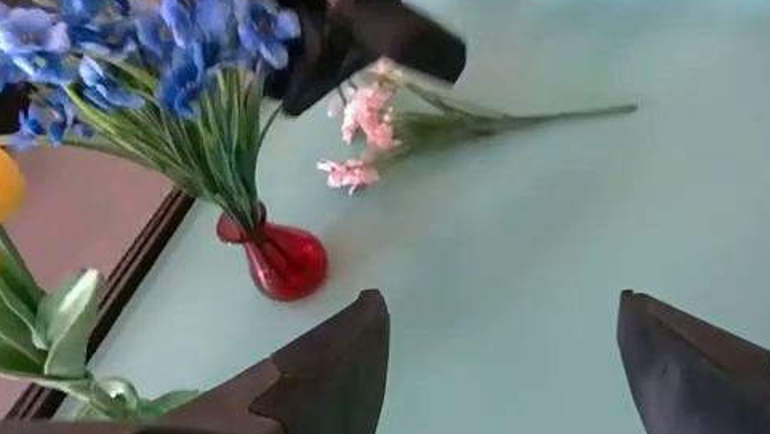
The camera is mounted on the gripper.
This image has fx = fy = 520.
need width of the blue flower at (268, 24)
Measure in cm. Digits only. 2.6
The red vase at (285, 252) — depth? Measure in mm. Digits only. 442
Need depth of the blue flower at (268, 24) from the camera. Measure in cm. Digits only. 26.0
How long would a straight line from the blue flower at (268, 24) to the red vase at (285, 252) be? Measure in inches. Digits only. 8.9
